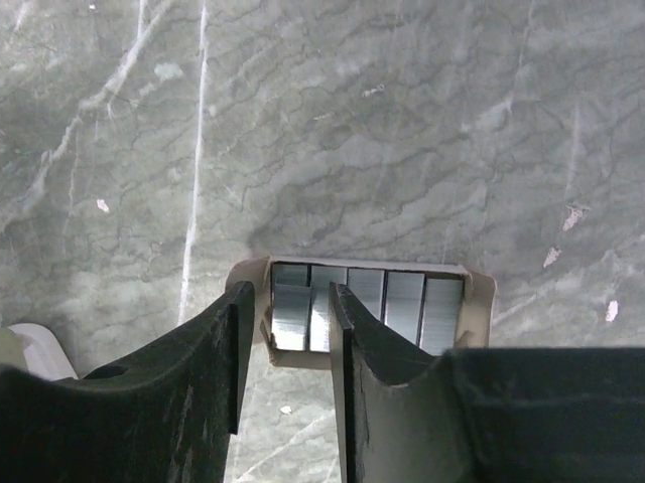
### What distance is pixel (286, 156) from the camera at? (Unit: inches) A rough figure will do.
6 in

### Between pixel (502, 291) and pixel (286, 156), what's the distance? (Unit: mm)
91 mm

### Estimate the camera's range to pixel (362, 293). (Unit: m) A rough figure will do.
0.16 m

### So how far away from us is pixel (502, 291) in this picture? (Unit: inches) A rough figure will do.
6 in

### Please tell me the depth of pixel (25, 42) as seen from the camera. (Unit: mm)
140 mm

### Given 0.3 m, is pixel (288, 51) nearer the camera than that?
Yep

